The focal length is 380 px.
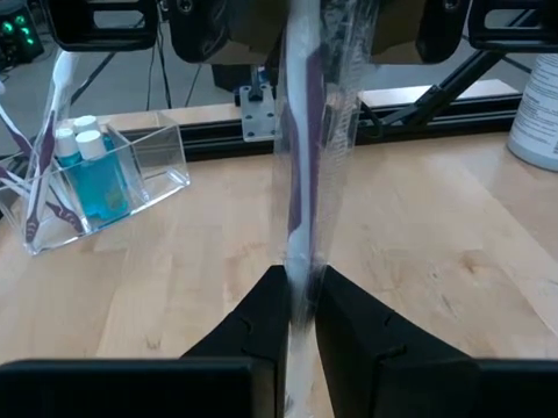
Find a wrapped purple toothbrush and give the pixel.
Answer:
(303, 152)

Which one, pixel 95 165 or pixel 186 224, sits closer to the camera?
pixel 95 165

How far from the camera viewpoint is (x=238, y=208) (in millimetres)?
398

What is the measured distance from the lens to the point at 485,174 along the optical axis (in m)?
0.43

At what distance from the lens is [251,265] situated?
1.092 ft

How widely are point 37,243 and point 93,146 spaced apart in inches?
4.36

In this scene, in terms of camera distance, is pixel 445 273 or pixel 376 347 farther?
pixel 445 273

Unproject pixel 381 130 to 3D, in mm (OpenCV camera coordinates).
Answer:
(128, -98, 477)

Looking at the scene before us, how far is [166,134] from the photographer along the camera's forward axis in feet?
1.28

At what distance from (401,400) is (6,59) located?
472.0 cm

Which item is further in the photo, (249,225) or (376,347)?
(249,225)

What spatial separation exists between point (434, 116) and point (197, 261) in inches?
13.65

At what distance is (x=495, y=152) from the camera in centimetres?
46.0

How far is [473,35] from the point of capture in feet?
0.46

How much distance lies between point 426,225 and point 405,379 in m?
0.34

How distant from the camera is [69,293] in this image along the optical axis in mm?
314

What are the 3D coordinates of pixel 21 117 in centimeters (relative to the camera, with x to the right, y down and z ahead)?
(-192.8, -68.3, 271.4)

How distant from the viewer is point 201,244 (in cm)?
35.6
